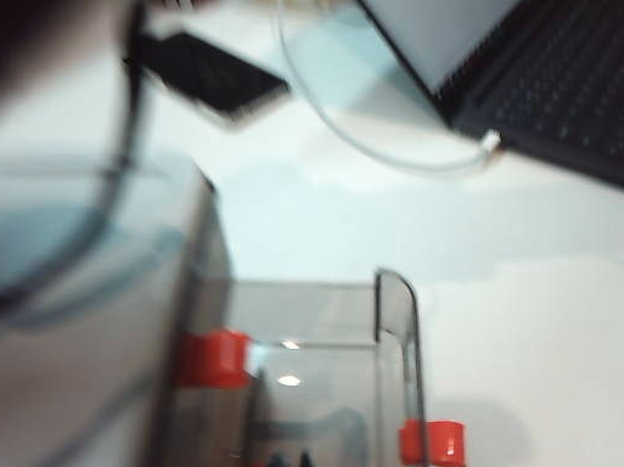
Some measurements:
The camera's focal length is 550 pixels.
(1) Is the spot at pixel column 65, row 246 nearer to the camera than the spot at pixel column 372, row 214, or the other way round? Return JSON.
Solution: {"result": "spot at pixel column 65, row 246"}
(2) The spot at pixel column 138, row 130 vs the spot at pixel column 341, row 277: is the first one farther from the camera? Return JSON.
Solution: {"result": true}
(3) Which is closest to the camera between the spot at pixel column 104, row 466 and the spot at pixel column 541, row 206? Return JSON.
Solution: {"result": "spot at pixel column 104, row 466"}
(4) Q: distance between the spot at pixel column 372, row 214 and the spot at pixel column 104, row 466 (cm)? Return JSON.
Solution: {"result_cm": 28.4}
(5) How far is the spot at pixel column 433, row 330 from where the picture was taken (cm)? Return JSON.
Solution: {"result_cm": 31.8}
